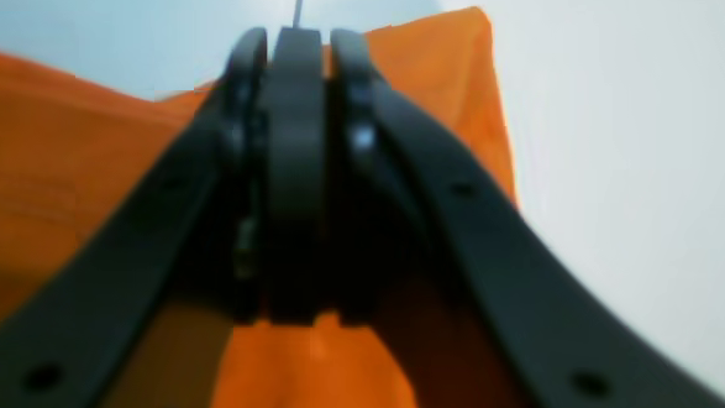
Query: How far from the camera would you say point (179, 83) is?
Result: 0.186 meters
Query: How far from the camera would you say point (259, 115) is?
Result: 0.092 meters
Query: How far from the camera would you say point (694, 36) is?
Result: 0.207 meters
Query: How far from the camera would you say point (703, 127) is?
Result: 0.209 meters
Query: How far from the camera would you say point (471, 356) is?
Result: 0.070 meters
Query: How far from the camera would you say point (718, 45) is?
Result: 0.208 meters
